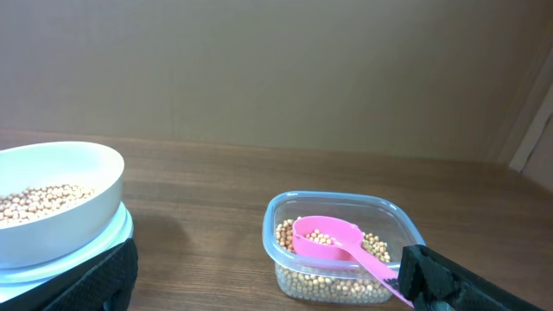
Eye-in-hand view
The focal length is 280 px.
TCP lateral offset to the pink plastic scoop - 65 mm right.
sideways move to the white scale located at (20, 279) - 223 mm left.
Up/down (gripper camera) from the tool axis to the white scale - Down.
